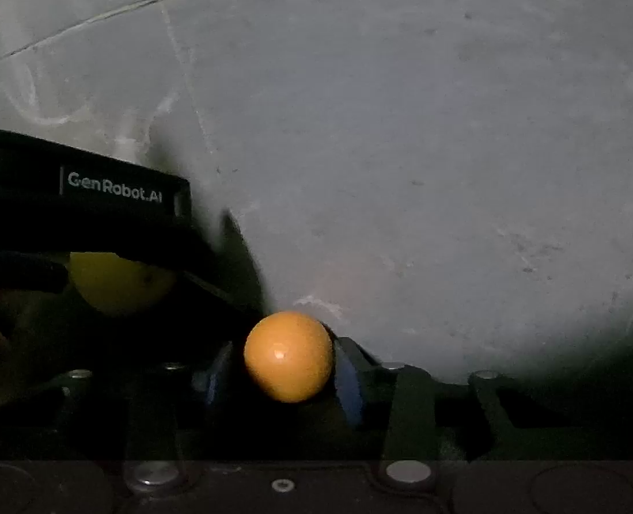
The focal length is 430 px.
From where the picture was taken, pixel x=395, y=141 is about 10 cm away.
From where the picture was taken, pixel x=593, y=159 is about 7 cm away.
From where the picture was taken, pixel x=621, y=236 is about 7 cm away.
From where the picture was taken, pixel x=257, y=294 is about 19 cm away.
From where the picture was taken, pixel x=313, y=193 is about 13 cm away.
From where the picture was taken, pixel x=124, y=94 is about 16 cm away.
